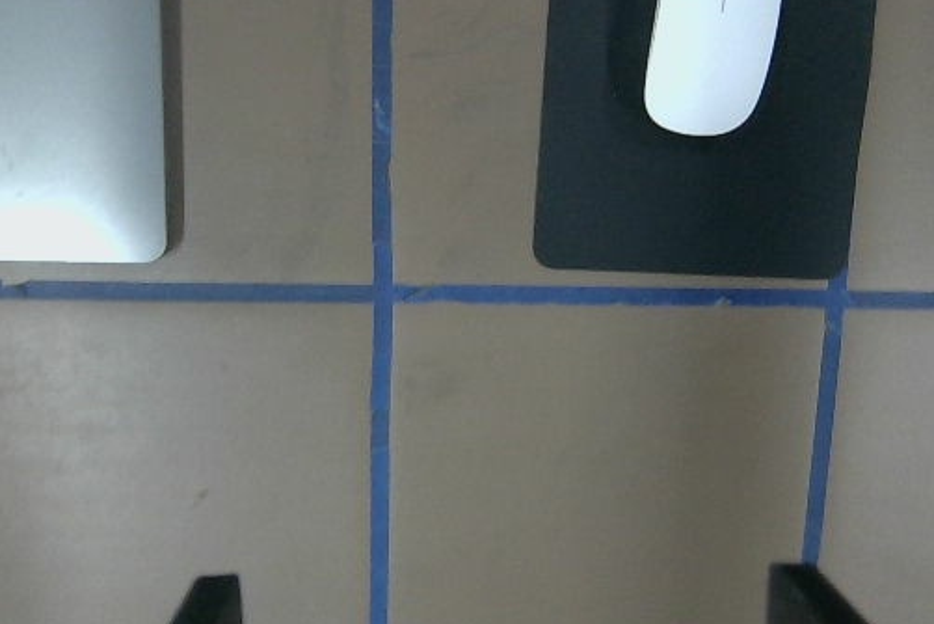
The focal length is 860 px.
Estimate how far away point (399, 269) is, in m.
0.44
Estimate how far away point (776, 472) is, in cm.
46.9
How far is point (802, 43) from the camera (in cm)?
43.1
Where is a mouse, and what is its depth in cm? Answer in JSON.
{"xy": [719, 0], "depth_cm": 40.1}
